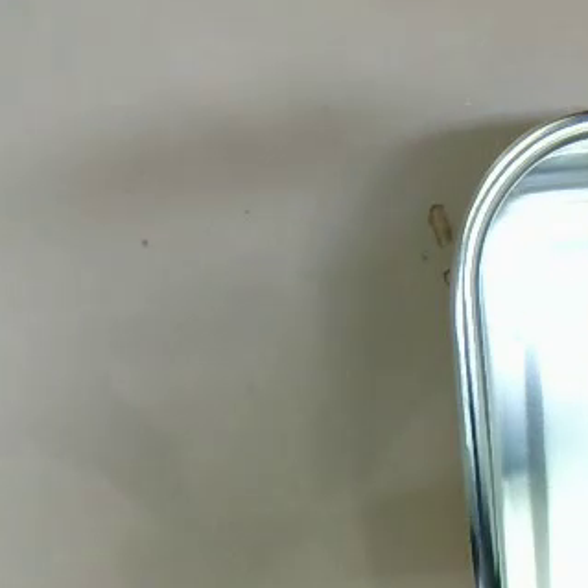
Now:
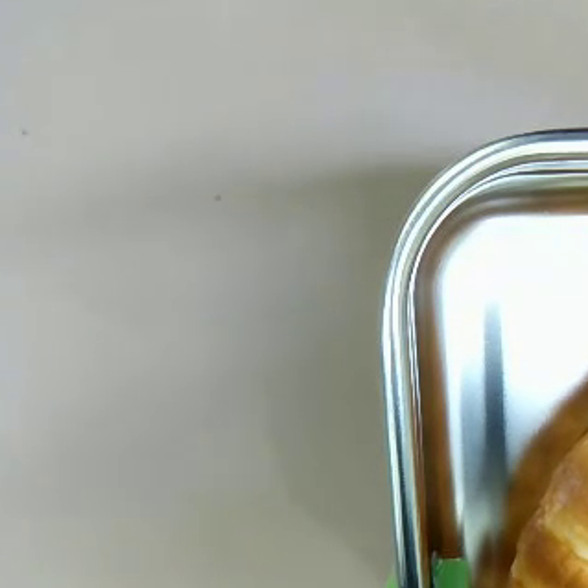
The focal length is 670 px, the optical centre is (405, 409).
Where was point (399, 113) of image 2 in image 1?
[363, 100]
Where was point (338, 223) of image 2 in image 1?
[300, 255]
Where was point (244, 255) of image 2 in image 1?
[187, 309]
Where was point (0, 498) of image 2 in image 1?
out of view
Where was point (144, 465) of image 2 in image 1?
[111, 568]
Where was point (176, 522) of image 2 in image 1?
out of view
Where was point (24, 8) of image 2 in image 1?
out of view
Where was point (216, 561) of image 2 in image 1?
out of view
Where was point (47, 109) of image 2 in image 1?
out of view
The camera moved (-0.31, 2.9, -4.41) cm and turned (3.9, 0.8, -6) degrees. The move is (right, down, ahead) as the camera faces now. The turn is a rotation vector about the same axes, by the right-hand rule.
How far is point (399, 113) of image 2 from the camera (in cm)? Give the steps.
In image 1: (363, 100)
Lens distortion: too large to triangulate
Estimated depth ~ 19.7 cm
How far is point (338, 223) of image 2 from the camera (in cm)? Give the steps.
In image 1: (300, 255)
Lens distortion: small
Corrected for the turn = (300, 255) rotated by (-3.9, -0.8, 6) degrees = (306, 292)
Parallax in y = 292 - 223 = 69 px
Pixels from centre = 292 - 409 = -117 px
Depth = (focal length * move down - pixels from centre * move ahead) / parallax = (670 * 2.9 - (-117) * (-4.41)) / 69 = (1943 - 515.97) / 69 = 1427.03 / 69 = 20.7 cm
